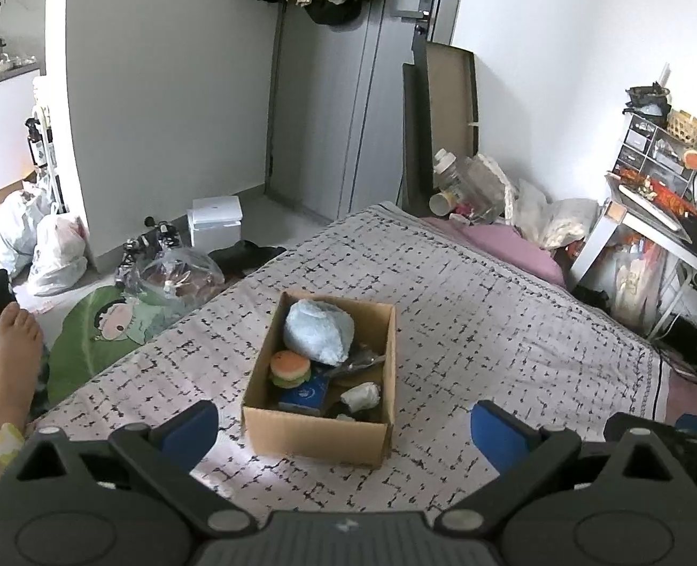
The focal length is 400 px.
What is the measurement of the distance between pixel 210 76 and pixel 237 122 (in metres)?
0.270

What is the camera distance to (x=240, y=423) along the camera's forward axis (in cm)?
45.8

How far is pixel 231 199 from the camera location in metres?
1.564

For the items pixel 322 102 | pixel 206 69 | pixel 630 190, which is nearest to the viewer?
pixel 630 190

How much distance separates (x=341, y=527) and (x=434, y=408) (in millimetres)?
477

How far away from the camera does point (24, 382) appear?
40.9 cm

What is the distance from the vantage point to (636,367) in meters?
0.606

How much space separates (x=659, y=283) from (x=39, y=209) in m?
2.085

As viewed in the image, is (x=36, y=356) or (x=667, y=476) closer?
(x=667, y=476)

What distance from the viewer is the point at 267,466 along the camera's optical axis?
41.9 centimetres

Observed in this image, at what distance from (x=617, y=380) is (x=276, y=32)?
172.6 centimetres

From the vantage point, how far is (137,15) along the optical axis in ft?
3.131

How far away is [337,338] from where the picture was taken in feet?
1.526

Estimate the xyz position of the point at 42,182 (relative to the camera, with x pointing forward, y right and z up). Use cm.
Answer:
(125.6, -126.5, 44.3)

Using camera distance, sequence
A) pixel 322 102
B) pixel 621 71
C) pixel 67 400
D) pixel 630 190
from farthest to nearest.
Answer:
pixel 322 102 → pixel 621 71 → pixel 630 190 → pixel 67 400

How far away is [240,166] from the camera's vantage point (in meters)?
1.728

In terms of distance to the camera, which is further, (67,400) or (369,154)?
(369,154)

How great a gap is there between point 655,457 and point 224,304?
0.614m

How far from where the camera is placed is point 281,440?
0.396 metres

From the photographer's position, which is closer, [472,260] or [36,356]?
[36,356]

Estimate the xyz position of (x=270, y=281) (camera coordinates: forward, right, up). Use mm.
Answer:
(676, -134, 3)

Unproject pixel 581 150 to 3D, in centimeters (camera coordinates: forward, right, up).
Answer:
(101.2, 70.4, 41.3)

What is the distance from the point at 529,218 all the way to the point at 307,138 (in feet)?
3.482
